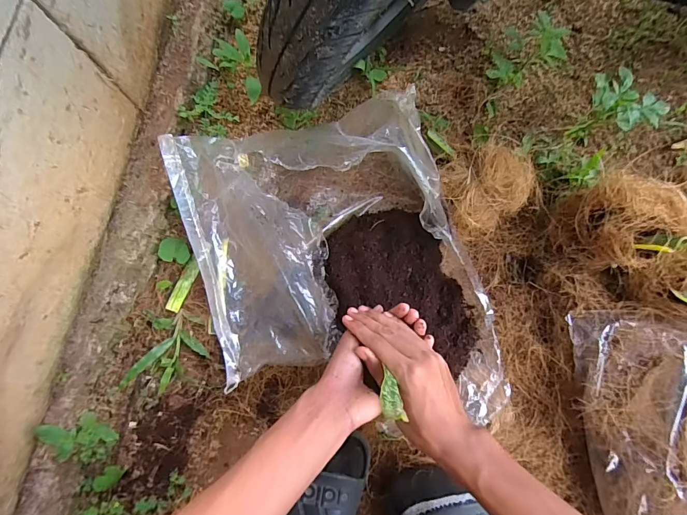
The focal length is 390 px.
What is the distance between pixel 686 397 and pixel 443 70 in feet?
1.757

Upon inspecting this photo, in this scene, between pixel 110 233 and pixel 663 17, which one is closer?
pixel 110 233

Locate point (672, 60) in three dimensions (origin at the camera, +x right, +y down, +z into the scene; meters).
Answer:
(0.518, -0.311, 0.609)

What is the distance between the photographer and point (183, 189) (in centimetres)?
50.9

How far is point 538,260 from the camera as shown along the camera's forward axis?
0.525 meters

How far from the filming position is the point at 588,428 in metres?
0.460

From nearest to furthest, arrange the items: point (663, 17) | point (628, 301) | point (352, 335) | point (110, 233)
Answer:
point (352, 335) < point (628, 301) < point (110, 233) < point (663, 17)

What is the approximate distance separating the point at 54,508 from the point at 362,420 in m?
0.402

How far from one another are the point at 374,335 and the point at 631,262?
30.3 centimetres

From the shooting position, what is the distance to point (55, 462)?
47.0 centimetres

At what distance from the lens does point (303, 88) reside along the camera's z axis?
366 mm

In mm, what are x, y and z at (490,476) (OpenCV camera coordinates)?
(132, 198, 348)

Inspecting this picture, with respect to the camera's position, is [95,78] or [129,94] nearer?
[95,78]

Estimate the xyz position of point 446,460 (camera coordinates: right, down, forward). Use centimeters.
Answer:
(10.0, 19.7, 37.5)

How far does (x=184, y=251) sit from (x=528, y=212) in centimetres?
47.8

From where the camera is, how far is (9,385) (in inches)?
16.43

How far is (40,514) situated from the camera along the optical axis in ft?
1.519

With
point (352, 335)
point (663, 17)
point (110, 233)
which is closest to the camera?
point (352, 335)

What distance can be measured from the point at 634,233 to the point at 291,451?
0.421 meters

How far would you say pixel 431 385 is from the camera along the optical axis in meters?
0.383

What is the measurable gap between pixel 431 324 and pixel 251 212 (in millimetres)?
285

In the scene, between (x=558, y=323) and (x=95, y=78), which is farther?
(x=558, y=323)

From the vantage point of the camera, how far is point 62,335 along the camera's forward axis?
479mm
